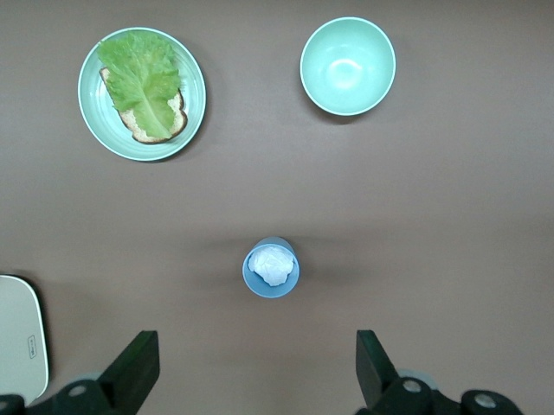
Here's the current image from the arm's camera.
Operator: What's the depth of the green plate at pixel (x=102, y=120) in this frame? Answer in a sentence.
Robot: That's 53.4 centimeters.
Operator: Not the length, the width: how wide is the pale green bowl at pixel (x=347, y=60)? Tell me briefly.
Robot: 13.5 centimeters, roughly.
Operator: need width of the blue cup at pixel (x=254, y=281)
Tell me briefly.
Robot: Approximately 8.5 centimeters.
Operator: I'd like the distance from the camera to the blue cup at pixel (x=254, y=281). Answer in a sentence.
Robot: It's roughly 50.1 centimeters from the lens.
Operator: I'd like the distance from the camera to the pale green bowl at pixel (x=347, y=60). Tell me briefly.
Robot: Roughly 51.1 centimeters.
Operator: Measure how far the blue cup at pixel (x=254, y=281) and the pale green bowl at pixel (x=347, y=60) are from each other. Tell me briefly.
Robot: Straight line: 36.3 centimeters.
